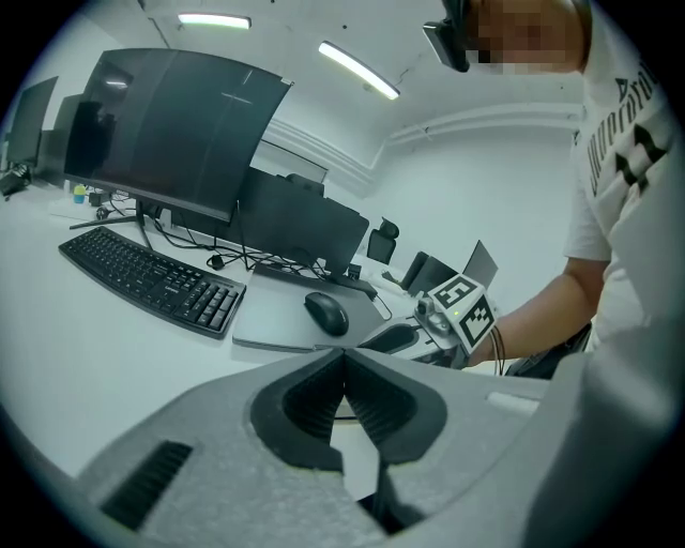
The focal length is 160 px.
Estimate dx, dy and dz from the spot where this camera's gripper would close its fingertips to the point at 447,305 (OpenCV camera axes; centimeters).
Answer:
(12.9, -0.7, 7.8)

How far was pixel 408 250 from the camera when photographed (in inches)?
88.40

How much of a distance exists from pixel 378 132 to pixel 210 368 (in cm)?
404.0

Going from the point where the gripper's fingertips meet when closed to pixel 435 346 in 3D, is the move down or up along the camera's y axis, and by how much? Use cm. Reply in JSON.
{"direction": "down", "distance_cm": 4.3}

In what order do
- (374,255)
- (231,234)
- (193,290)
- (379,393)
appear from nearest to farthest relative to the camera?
1. (379,393)
2. (193,290)
3. (231,234)
4. (374,255)

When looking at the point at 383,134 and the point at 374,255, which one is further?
the point at 383,134

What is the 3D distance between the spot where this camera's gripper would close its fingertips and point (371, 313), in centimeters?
35.1

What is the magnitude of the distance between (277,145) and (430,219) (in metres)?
3.30

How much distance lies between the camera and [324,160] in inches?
117.24

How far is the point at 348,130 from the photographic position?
2551mm

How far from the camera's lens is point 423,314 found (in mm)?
228

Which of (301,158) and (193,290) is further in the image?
(301,158)

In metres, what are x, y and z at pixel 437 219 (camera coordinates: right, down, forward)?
(1.245, -0.673, 1.920)

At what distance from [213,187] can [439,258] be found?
6.936 feet

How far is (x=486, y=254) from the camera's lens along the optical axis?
0.81 meters

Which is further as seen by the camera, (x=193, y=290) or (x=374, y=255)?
(x=374, y=255)

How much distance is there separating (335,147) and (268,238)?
295.2 cm

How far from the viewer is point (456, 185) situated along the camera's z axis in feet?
5.67

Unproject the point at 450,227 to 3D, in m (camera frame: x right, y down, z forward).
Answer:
(1.314, -0.532, 1.747)

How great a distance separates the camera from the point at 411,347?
0.622ft

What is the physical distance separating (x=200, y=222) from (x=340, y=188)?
352.8cm

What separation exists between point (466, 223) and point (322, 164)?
3.04 metres

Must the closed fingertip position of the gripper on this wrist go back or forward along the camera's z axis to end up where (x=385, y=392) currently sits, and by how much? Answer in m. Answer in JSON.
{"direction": "back", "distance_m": 0.046}

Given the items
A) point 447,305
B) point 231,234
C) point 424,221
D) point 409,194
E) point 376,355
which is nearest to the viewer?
point 376,355

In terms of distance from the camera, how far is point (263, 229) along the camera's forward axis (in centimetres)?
46.9

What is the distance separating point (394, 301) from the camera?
27.59 inches

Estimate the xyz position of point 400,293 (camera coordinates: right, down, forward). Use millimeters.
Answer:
(304, 125, 824)
